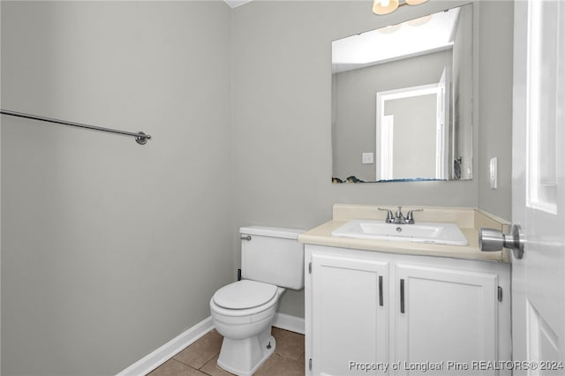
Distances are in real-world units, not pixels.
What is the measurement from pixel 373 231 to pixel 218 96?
4.76ft

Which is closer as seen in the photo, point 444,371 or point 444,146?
point 444,371

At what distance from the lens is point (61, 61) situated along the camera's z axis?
4.15 feet

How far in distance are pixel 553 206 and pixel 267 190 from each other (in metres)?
1.80

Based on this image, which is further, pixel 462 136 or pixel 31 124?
pixel 462 136

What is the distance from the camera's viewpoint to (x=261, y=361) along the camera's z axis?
5.54 ft

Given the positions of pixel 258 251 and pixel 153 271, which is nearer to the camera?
pixel 153 271

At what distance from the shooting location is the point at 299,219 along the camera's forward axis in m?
2.03

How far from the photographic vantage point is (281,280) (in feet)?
6.23

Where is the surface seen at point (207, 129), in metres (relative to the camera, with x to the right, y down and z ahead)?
(-0.53, -0.42, 2.05)

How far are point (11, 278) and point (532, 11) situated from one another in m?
1.74

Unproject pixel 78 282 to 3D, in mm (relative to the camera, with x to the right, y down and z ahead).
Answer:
(-942, 433, 1335)

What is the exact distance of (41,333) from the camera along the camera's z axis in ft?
3.99

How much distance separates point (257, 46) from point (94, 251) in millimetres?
1722

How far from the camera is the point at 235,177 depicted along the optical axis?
227 centimetres

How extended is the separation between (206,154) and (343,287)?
4.25ft

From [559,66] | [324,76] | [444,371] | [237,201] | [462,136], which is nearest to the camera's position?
[559,66]

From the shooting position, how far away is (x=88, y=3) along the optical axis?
1354mm

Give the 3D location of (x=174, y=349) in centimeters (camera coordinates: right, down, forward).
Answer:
(-67, 100, 179)

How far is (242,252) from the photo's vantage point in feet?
6.72

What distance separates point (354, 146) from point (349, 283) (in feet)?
3.00

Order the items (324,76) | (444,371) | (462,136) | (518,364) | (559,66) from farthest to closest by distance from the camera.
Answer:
(324,76), (462,136), (444,371), (518,364), (559,66)

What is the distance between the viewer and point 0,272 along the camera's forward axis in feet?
3.59
